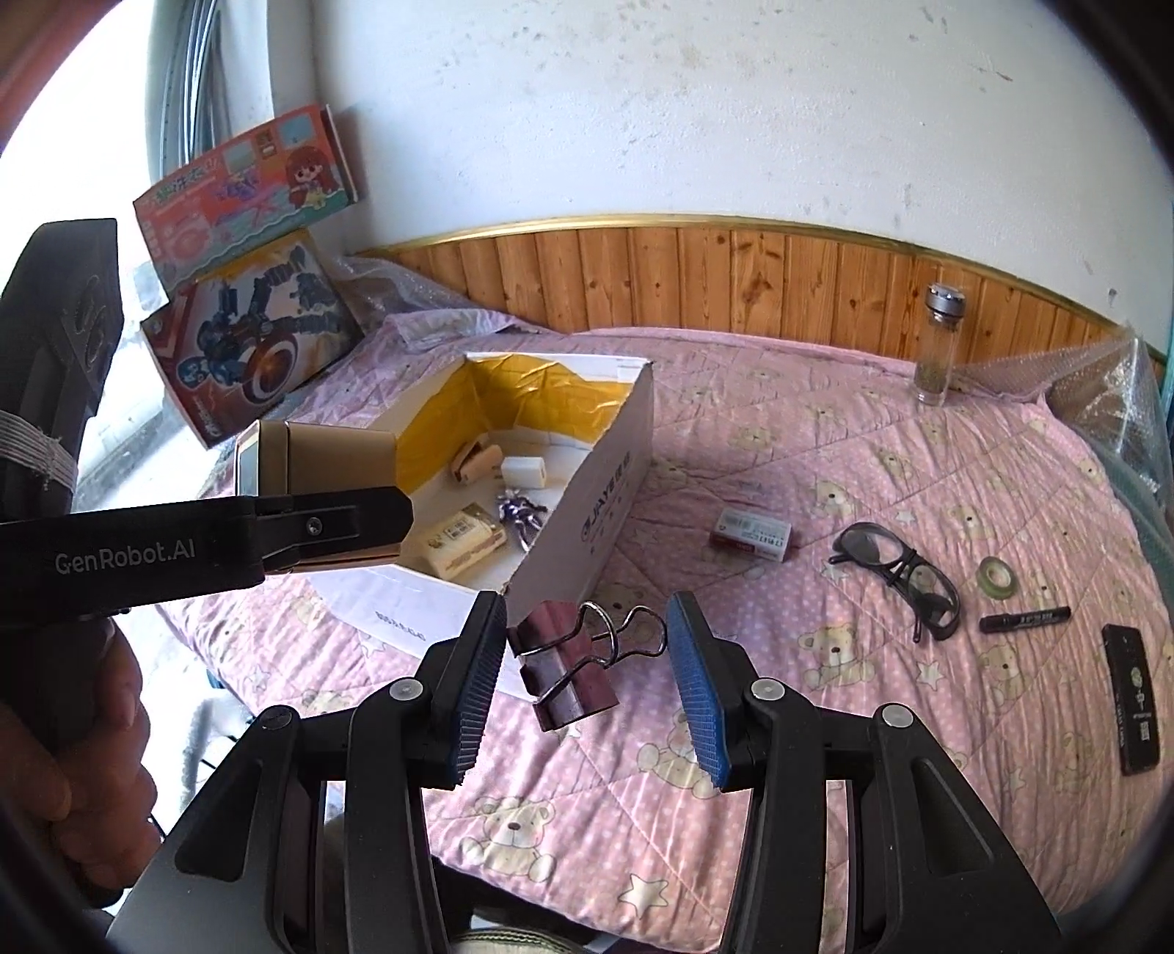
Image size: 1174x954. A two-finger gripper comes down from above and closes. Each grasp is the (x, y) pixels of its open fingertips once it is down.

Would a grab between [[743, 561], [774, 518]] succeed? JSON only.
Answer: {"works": true}

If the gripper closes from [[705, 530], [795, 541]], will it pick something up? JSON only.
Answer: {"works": true}

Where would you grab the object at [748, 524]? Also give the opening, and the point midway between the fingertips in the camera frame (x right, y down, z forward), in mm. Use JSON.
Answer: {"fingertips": [[707, 525], [798, 547]], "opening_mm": 88, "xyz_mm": [155, 45, 390]}

